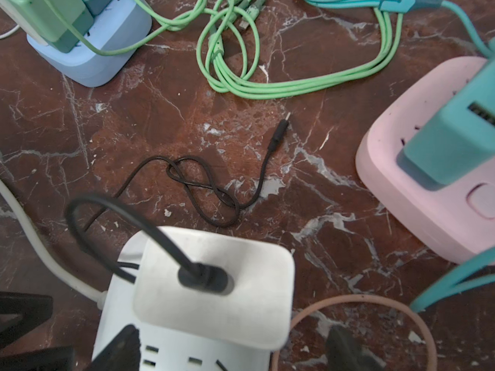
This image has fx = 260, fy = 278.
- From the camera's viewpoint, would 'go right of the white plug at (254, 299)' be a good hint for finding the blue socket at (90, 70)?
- no
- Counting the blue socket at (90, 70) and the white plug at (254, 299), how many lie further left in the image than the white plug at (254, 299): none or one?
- one
